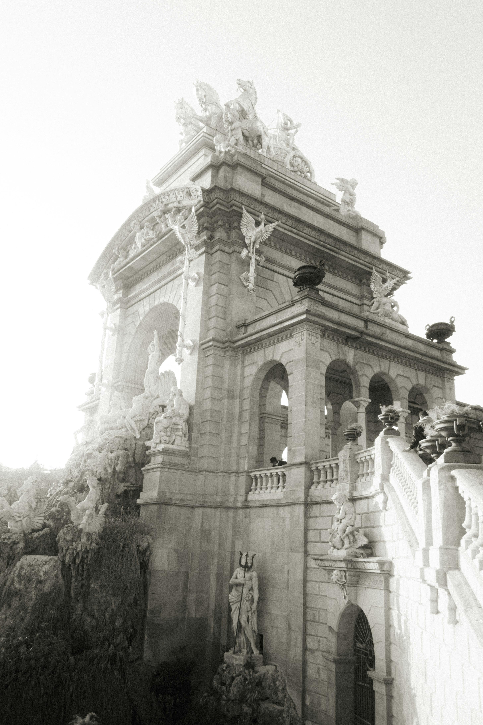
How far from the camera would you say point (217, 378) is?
20688 millimetres

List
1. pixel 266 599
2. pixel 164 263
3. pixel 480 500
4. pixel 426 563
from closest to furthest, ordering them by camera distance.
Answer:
pixel 480 500 < pixel 426 563 < pixel 266 599 < pixel 164 263

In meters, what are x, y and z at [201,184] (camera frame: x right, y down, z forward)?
(-1.58, -6.98, 23.86)

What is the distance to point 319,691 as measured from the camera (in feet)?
48.2

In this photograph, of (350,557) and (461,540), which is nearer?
(461,540)

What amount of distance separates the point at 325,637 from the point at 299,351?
7.92 m

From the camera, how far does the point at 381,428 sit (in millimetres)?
24016

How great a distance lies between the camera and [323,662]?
14.7 metres

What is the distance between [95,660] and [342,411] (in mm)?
13074

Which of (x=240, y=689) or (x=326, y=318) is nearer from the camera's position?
(x=240, y=689)

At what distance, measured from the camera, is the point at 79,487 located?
66.2ft

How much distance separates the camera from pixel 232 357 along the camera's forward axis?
21.0 metres

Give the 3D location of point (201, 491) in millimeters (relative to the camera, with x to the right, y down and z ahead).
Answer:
(-1281, 4093, 19344)

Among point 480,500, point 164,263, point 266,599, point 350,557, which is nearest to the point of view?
point 480,500

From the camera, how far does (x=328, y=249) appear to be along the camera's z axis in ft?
82.7

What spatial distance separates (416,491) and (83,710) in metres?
10.2

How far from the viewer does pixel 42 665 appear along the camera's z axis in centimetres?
1473

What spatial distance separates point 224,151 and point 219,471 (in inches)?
488

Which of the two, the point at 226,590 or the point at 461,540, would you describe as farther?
the point at 226,590

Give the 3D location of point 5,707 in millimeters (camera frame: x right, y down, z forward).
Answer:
(-5429, 7937, 13969)

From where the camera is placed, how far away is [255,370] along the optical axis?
20125 millimetres

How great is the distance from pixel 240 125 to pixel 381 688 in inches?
854

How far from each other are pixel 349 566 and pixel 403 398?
936 centimetres
